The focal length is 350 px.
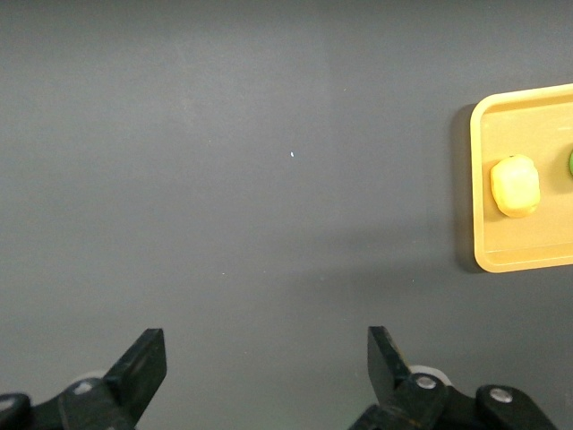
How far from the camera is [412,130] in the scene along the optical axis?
1.691ft

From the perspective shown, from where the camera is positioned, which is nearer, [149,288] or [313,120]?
[313,120]

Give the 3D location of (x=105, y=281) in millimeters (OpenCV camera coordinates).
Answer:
(-300, 102, 562)

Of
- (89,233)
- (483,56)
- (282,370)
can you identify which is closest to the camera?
(483,56)

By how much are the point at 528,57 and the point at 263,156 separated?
40.9cm

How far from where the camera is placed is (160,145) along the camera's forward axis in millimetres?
524

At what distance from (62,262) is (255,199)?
332mm

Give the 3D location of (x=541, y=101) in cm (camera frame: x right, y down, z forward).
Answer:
(36.6, -17.0, 50.0)

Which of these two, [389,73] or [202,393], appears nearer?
[389,73]

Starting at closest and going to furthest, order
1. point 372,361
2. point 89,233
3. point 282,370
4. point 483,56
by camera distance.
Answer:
1. point 372,361
2. point 483,56
3. point 89,233
4. point 282,370

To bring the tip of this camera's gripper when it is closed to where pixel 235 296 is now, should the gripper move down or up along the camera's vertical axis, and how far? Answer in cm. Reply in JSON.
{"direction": "down", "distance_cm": 6.3}

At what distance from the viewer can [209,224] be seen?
54.4 cm

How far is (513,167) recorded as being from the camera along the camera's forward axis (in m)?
0.482

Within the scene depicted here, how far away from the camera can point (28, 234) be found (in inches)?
21.66

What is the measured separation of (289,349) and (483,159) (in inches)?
16.88

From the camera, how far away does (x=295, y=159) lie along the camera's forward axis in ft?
1.723

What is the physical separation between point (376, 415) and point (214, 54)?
1.712 ft

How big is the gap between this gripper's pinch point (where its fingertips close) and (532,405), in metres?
0.104

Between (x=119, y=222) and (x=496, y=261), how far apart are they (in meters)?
0.589

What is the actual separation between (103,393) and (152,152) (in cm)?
47.6

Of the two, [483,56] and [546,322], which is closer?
[483,56]

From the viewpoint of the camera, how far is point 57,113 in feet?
1.698

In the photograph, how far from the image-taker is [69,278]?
562mm

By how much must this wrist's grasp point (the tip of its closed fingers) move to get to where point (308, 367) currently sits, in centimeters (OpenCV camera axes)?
(4.3, 18.9, 41.9)

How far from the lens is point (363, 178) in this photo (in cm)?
52.9

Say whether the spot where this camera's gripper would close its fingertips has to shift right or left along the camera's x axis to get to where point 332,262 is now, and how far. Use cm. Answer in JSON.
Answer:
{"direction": "right", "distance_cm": 7.9}

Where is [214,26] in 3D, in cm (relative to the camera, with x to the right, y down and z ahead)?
(-10.7, -27.6, 49.4)
